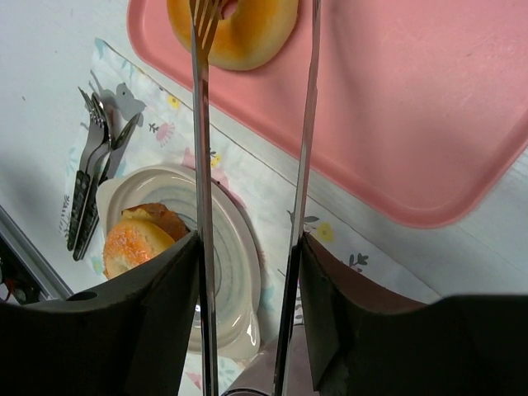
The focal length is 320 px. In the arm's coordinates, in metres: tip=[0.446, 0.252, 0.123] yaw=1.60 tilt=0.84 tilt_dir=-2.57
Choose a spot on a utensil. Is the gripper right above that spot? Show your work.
Utensil: pixel (307, 128)
Spot straight below the gripper: (325, 202)
Error right in the image ≈ -0.011 m
Error up in the image ≈ 0.052 m
Image right, in the arm's axes = (cos(yaw), sin(yaw)) = (cos(1.60), sin(1.60)) = (-0.029, 1.000)
Image up, in the arm's axes = (-sin(yaw), cos(yaw)) = (-1.000, -0.029)
Move = error right × image right + error up × image up = -0.011 × (-0.029, 1.000) + 0.052 × (-1.000, -0.029) = (-0.052, -0.013) m
Target = tip + move = (0.446, 0.252) + (-0.052, -0.013) = (0.394, 0.239) m
Distance to move = √((-0.052)² + (-0.013)²) = 0.054 m
Lined up (within 0.02 m)? 0.054 ≥ 0.02, so no
